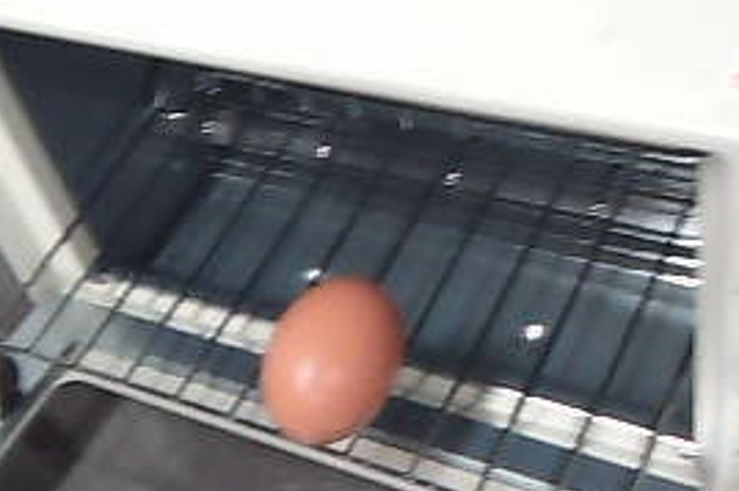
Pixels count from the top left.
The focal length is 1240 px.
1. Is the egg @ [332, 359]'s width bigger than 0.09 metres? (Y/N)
N
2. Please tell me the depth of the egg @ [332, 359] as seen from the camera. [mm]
409 millimetres
